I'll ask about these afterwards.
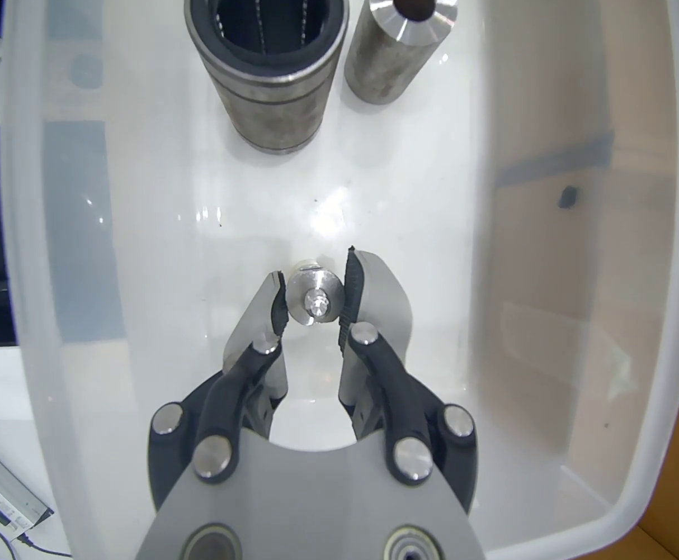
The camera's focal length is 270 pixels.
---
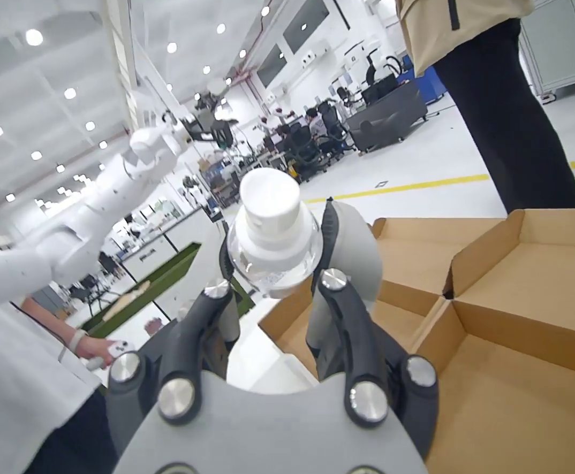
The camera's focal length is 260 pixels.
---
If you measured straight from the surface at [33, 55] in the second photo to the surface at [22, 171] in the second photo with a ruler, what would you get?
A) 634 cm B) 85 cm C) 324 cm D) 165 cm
C
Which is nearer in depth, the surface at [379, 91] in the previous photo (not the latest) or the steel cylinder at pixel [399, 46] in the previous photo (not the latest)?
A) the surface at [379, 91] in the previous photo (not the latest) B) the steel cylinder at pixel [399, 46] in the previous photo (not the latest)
B
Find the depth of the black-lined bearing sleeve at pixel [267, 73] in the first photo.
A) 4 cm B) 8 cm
B
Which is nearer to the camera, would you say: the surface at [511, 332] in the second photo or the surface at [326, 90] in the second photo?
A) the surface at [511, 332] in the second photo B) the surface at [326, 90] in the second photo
A
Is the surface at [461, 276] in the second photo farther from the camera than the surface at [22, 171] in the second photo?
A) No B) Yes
A
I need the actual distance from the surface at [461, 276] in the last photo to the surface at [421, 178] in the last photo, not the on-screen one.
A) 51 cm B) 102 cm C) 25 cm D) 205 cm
D
